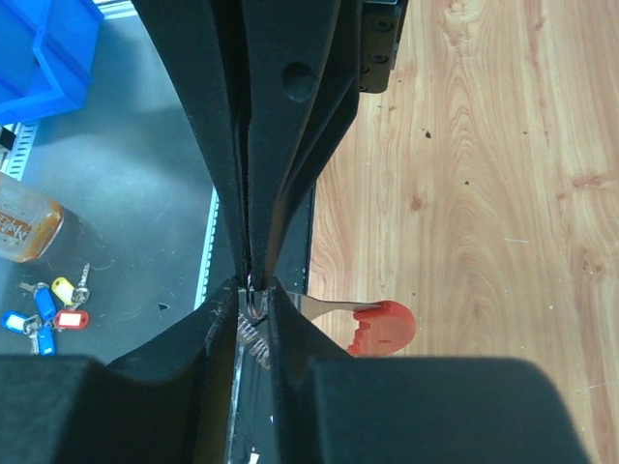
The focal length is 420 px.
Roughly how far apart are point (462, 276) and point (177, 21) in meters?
0.410

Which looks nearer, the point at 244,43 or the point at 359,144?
the point at 244,43

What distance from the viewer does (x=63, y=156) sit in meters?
0.605

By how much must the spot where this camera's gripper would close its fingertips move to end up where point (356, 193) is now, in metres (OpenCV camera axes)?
(0.074, -0.063, 0.347)

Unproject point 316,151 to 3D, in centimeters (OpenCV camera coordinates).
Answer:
(0.2, -2.9, 15.1)

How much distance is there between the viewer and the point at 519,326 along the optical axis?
1.368 ft

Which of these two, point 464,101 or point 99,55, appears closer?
point 464,101

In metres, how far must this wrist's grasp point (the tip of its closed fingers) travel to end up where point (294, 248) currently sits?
0.338

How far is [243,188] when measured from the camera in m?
0.121

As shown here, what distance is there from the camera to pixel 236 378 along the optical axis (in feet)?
1.459

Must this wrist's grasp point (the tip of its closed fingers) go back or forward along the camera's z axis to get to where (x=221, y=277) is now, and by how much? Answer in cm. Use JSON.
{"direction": "forward", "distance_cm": 33.9}

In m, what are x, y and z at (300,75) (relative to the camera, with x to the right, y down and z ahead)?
(-0.002, -0.036, 0.096)

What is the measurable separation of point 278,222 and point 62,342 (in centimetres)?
49.6

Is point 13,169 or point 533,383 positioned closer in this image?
point 533,383

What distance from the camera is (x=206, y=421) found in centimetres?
7.8

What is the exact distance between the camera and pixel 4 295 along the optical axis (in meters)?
0.542

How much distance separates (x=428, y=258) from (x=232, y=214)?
1.189 feet

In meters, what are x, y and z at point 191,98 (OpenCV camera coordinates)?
(-0.030, -0.034, 0.102)

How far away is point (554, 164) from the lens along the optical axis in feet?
1.521

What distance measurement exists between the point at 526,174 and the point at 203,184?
1.237ft

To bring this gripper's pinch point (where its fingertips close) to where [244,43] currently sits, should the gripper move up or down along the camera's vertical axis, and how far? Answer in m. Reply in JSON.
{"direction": "up", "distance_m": 0.064}

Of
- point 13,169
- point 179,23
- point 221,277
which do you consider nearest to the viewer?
point 179,23

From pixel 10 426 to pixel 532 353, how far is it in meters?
0.453

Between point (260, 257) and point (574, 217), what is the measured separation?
416 mm

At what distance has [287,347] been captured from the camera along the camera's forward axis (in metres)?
0.082

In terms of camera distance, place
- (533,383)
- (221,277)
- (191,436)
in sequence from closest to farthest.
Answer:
(533,383), (191,436), (221,277)

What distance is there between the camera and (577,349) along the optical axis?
40.2cm
